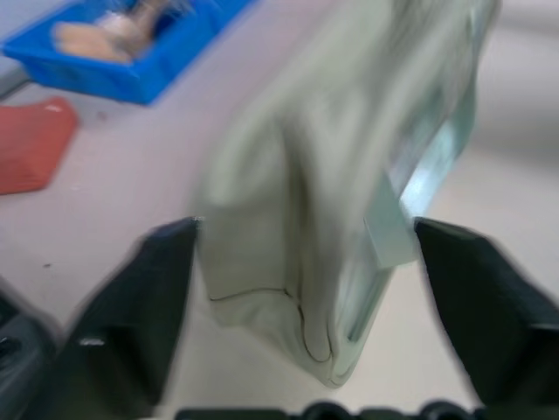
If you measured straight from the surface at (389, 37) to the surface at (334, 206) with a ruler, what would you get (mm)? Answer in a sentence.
The direct distance between the surface at (389, 37) and the surface at (334, 206) works out to 90mm.
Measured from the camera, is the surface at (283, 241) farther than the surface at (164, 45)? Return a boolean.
false
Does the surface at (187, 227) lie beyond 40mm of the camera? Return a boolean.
true
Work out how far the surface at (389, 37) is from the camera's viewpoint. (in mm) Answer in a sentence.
The camera sees the surface at (389, 37) at a depth of 152mm.
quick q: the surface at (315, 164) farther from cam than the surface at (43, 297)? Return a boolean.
false
